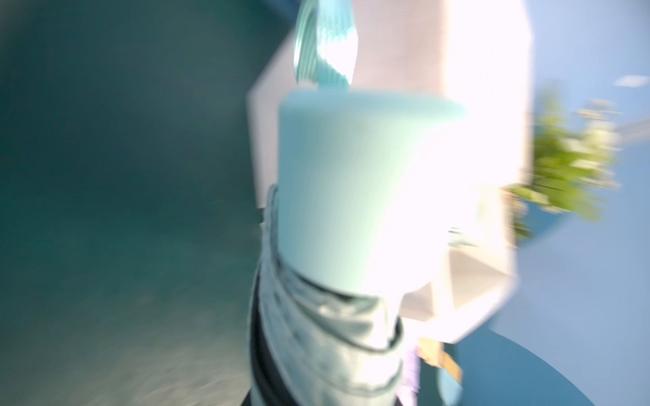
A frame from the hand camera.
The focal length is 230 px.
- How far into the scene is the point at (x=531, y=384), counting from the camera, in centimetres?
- About 55.3 cm
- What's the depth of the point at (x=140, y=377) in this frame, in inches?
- About 8.4 in
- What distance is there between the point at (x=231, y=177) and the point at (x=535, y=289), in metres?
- About 0.765 m
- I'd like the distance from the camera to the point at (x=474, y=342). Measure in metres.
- About 0.651 m
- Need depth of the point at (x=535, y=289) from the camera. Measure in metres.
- About 0.585 m
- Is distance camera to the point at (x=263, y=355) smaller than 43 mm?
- No
